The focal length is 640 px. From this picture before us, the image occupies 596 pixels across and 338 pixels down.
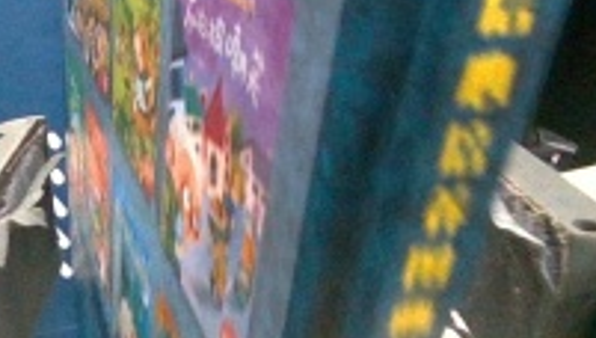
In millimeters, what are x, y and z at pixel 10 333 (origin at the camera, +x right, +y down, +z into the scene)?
(-39, 22, 81)

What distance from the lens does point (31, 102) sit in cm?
26.0

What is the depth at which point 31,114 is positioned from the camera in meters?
0.262

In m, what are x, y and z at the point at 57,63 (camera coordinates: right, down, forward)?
(-0.101, -0.044, 0.258)

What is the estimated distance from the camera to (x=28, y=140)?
0.312 ft

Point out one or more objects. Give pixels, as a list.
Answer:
- book [265, 265]

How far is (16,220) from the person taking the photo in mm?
83

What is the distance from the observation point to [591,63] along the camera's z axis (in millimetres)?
1537

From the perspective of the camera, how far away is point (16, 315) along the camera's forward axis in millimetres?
83

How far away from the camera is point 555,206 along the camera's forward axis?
8.4 cm

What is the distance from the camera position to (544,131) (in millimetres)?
1657
